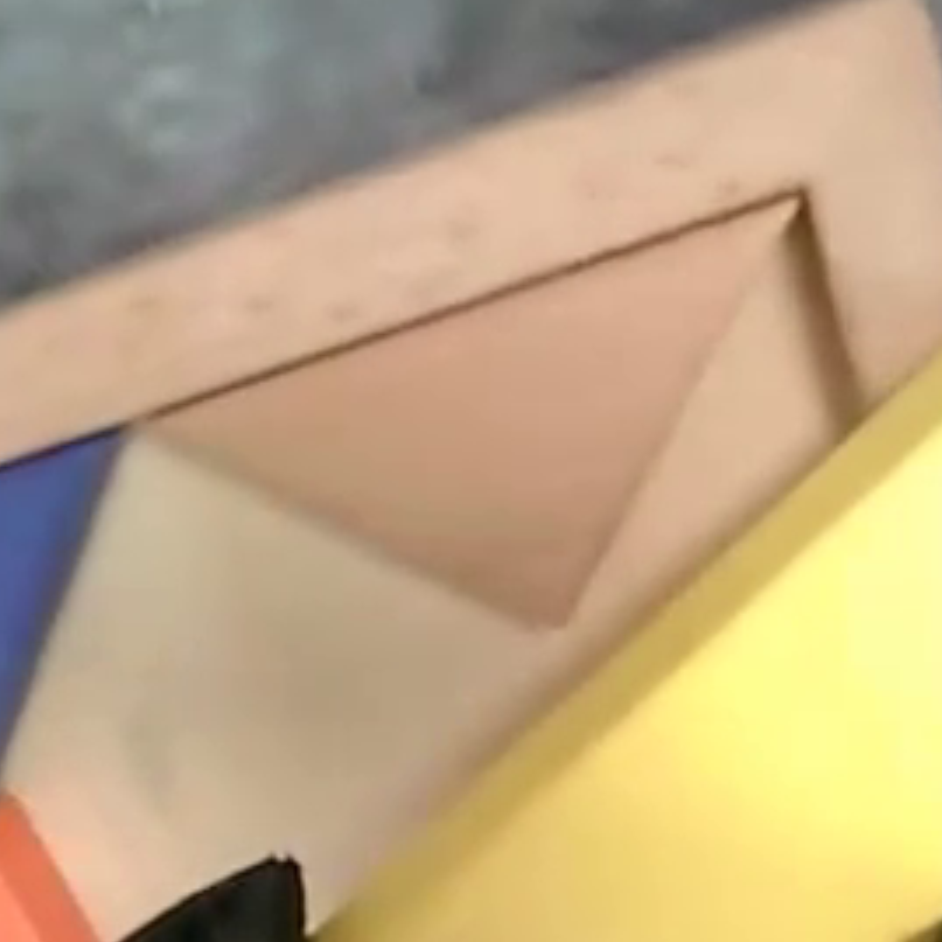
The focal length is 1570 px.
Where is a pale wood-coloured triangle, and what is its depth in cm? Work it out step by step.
Location: (481, 442)
Endpoints: (471, 309), (574, 603)
Size in the image = √((574 - 471)² + (603 - 309)²) = 312 px
Actual size ≈ 2.5 cm
Depth = focal length · actual size / size in the image = 1570 · 2.5 / 312 = 12.6 cm
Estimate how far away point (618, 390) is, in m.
0.118
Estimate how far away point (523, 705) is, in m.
0.132
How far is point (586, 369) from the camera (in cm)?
11.8
